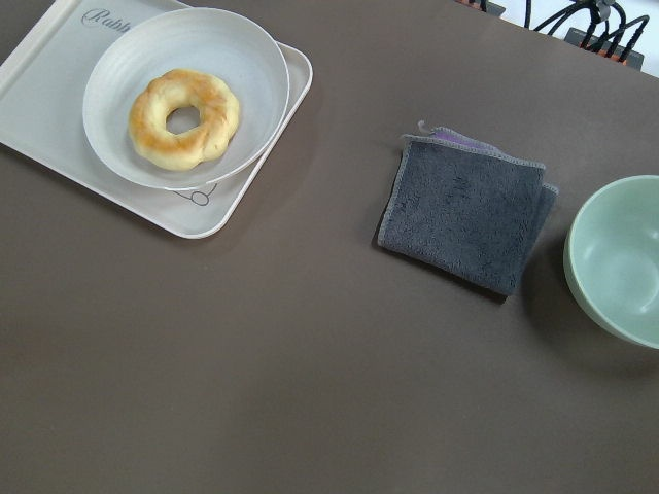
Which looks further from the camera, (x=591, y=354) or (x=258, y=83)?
(x=258, y=83)

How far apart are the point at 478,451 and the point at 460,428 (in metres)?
0.020

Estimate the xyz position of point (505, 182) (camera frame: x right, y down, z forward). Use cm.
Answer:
(15.4, -5.6, 42.1)

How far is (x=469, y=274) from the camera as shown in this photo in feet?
1.295

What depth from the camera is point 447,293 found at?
40.4cm

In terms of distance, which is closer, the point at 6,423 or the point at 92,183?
the point at 6,423

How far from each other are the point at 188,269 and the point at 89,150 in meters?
0.165

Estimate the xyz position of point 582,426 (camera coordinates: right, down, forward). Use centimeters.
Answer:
(19.4, 14.0, 36.6)

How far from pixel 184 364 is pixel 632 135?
45.0 centimetres

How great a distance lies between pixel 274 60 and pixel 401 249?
22.2cm

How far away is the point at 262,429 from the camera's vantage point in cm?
38.0

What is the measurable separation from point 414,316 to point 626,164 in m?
0.239

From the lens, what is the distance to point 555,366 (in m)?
0.381

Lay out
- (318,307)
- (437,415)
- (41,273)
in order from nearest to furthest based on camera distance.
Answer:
(437,415)
(318,307)
(41,273)

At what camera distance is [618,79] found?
45.5 centimetres

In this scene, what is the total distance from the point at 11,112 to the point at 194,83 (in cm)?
20.5

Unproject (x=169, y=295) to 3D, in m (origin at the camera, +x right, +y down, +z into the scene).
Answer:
(-0.142, 0.044, 0.419)

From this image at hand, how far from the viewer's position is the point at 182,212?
440 millimetres

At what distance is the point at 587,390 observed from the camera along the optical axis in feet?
1.226

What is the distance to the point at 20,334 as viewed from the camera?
417 millimetres

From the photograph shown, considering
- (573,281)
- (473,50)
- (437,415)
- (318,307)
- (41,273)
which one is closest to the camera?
(573,281)

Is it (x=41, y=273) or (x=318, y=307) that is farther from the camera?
(x=41, y=273)

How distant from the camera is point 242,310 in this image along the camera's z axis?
0.411 m
